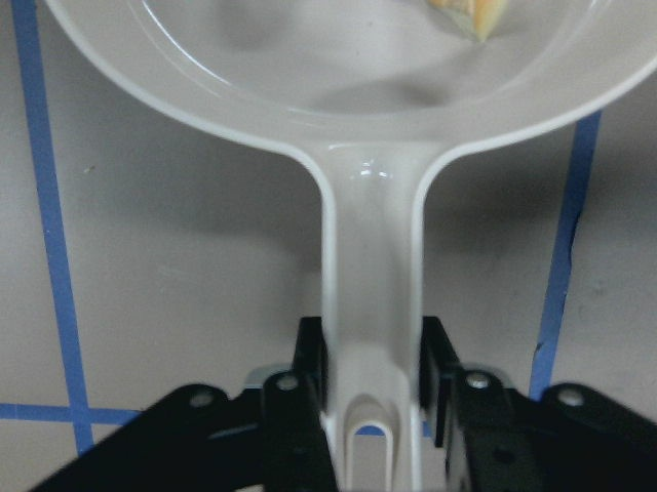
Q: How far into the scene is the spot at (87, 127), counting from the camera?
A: 0.207 m
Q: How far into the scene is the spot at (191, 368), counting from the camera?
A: 0.230 m
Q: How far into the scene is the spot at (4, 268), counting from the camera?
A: 0.220 m
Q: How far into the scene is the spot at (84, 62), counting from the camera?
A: 0.201 m
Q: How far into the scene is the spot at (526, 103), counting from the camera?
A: 0.169 m
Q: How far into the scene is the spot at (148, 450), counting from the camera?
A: 0.088 m
